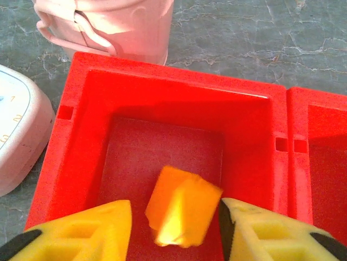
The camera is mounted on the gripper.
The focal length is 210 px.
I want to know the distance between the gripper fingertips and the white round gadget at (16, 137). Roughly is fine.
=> ~11 centimeters.
